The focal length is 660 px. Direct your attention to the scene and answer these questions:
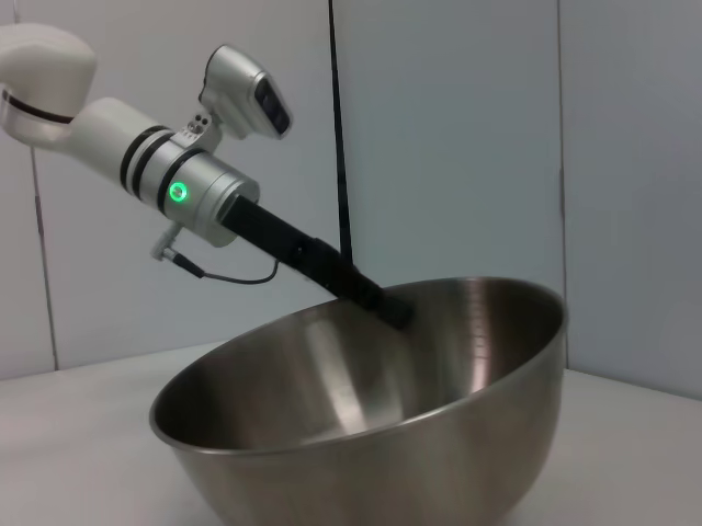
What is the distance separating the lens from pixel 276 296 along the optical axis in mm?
950

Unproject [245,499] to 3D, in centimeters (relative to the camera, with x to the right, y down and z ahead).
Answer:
(-4.5, 9.3, 26.5)

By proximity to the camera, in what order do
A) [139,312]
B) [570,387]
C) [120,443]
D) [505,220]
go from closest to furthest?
[120,443] < [570,387] < [505,220] < [139,312]

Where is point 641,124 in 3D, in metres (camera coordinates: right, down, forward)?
(0.248, -0.123, 0.588)

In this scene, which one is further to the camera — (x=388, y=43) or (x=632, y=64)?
(x=388, y=43)

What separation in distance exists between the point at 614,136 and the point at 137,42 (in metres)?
0.565

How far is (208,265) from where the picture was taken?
2.921 ft

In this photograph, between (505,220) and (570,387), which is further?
(505,220)

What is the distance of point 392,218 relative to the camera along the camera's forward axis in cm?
90.7

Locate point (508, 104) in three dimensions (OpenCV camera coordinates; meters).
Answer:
(0.160, -0.171, 0.710)

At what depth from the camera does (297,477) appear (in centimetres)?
25.1

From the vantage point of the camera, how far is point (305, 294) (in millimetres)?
976

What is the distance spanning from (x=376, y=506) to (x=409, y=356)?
0.197 m

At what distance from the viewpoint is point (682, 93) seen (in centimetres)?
55.4

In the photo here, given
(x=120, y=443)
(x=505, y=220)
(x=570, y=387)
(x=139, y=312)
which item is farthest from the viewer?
(x=139, y=312)

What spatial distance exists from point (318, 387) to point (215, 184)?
15.6cm

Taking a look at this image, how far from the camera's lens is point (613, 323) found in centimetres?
64.3

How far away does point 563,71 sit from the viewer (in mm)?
648

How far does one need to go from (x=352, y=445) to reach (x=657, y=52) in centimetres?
47.8

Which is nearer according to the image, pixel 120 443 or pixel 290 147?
pixel 120 443

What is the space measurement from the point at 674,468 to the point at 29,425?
0.533 meters

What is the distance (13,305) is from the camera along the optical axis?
772mm

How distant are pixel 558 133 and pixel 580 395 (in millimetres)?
255
